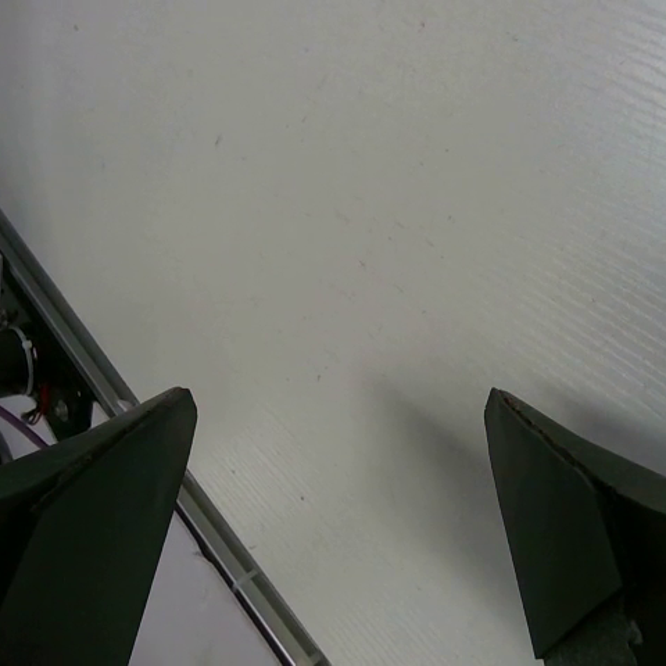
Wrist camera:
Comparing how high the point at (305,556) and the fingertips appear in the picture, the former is lower.
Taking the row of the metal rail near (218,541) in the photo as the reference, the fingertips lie above it.
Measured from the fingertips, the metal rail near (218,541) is 24.5 cm away.
